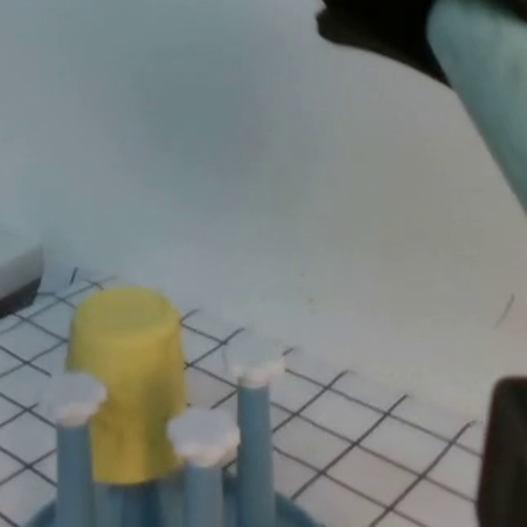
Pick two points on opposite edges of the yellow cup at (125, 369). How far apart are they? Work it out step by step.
True size: about 10.5 cm
Edges: (119, 288), (135, 484)
Size in the image = sqrt((135 - 119)^2 + (484 - 288)^2) = 197 px
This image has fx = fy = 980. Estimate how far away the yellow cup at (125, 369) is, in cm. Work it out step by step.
Distance = focal length * true size / size in the image = 980 * 10.5 / 197 = 52.2 cm
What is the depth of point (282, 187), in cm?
71.5
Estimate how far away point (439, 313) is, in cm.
67.4
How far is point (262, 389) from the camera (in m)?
0.493
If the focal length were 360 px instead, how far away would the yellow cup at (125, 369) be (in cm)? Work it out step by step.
Distance = focal length * true size / size in the image = 360 * 10.5 / 197 = 19.2 cm
